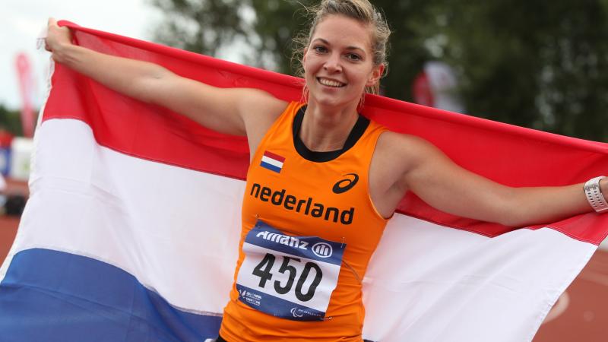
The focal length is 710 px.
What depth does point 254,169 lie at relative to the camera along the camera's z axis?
322 cm

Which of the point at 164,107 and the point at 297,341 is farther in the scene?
the point at 164,107

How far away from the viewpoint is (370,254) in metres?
3.23

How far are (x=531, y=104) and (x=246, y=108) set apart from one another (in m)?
19.2

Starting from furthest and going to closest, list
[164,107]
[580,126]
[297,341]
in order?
[580,126], [164,107], [297,341]

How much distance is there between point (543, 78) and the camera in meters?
21.1

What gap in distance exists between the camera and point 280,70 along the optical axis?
103 ft

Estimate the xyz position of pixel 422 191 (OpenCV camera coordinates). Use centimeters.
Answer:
(53, 9, 316)

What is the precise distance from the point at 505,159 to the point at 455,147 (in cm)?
24

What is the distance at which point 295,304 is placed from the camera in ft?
10.1

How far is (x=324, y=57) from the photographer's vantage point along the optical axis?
3.04 m

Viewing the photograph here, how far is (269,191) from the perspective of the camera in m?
3.15

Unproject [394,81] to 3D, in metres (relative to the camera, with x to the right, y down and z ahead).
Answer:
(3.66, -3.63, 28.80)

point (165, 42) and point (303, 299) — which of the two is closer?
point (303, 299)

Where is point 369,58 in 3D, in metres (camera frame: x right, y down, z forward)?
(0.29, -0.49, 3.12)

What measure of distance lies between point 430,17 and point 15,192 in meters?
14.6

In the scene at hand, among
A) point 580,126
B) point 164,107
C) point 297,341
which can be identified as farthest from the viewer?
point 580,126

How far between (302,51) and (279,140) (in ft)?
1.74

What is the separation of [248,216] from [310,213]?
1.10ft

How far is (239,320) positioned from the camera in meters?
3.18

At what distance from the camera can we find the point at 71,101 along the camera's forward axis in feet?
13.4

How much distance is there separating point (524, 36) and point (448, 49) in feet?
7.62

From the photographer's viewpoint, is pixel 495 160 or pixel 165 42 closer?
pixel 495 160
